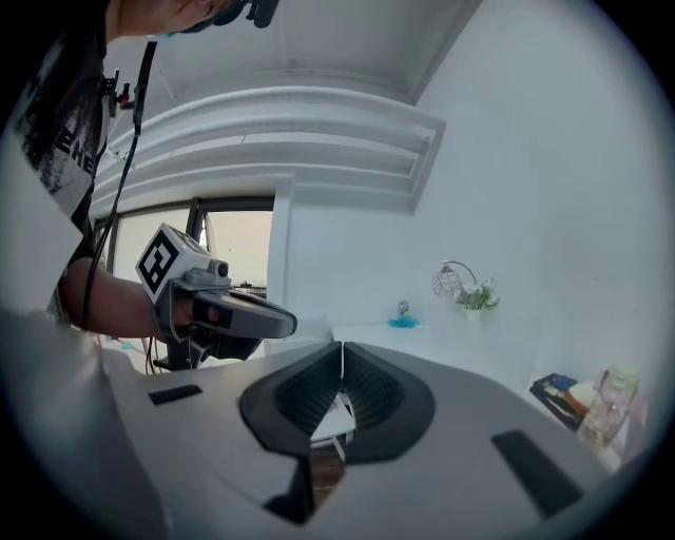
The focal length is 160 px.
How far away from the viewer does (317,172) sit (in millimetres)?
1111

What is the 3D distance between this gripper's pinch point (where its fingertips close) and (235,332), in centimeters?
10.1

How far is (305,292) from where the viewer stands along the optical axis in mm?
1031

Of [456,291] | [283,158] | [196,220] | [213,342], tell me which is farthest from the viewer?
[196,220]

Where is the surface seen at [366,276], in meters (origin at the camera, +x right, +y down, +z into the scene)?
(0.185, 0.068, 1.084)

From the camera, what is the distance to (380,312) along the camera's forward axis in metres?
1.077

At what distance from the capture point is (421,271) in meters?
1.054

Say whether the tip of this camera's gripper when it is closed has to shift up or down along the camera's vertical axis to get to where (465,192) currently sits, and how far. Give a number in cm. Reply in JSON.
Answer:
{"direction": "up", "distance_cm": 43.0}

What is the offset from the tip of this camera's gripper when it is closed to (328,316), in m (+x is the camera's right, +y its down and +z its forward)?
(-0.067, 0.282, 0.929)

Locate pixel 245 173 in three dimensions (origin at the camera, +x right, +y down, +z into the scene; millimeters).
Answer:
(-721, -715, 1009)

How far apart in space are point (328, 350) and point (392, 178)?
4.634 ft

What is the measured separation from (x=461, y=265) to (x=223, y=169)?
1.731 metres

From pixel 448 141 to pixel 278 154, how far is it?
119.6 cm

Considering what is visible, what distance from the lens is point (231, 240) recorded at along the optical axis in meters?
1.434

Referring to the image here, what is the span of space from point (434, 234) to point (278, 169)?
1.183 meters

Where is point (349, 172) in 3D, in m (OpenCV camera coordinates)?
(0.079, -0.745, 1.143)

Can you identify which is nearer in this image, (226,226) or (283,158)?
(283,158)

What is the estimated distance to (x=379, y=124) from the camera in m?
0.804

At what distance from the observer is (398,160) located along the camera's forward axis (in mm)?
1118

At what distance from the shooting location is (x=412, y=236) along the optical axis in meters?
1.150

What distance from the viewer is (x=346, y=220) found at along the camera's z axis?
43.41 inches

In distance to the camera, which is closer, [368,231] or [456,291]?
[456,291]

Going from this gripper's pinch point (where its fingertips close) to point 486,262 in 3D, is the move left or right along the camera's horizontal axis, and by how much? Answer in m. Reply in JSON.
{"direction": "right", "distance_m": 0.636}

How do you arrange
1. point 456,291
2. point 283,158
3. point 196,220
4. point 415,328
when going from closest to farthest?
point 456,291 < point 415,328 < point 283,158 < point 196,220

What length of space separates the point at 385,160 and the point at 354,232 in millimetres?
678

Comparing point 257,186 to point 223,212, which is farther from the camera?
point 223,212

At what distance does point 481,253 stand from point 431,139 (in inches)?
33.93
